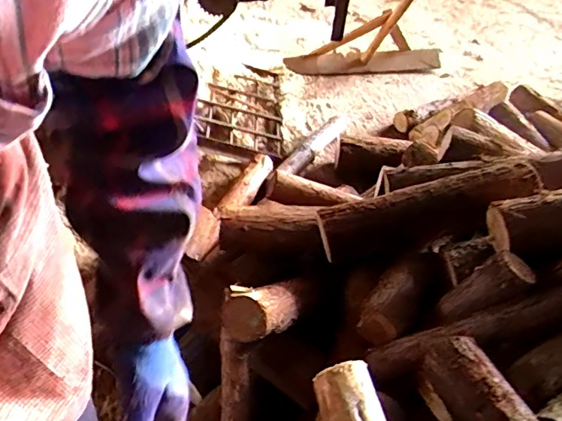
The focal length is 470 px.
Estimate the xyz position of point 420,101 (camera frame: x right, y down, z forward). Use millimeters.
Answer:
(685, -534, 2325)

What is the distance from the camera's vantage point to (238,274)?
1174 millimetres

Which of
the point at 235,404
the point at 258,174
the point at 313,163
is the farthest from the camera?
the point at 313,163

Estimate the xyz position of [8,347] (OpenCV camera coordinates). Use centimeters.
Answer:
(-31.8, 16.0, 55.2)

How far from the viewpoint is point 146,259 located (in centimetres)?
38.4

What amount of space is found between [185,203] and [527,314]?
73.0 centimetres

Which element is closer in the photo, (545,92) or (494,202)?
(494,202)

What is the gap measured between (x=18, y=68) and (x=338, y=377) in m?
0.645

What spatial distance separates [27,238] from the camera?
47.7 centimetres

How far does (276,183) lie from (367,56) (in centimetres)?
153.0

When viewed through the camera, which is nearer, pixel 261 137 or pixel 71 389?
pixel 71 389

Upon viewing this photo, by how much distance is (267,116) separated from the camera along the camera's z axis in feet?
6.811

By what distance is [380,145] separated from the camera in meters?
1.810

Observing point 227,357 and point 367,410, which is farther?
point 227,357

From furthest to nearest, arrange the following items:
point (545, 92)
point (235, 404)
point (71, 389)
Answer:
point (545, 92), point (235, 404), point (71, 389)

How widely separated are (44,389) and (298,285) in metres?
0.603

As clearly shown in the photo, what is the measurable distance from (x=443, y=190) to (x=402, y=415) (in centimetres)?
50.2

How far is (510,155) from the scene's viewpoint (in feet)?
3.875

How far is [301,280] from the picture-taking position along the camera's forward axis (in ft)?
3.621

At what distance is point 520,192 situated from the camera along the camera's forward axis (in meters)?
1.005

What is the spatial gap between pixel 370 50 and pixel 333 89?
1.351 ft

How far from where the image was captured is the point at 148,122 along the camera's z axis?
337 mm

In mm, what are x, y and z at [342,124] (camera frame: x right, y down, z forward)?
(271, -380, 2091)
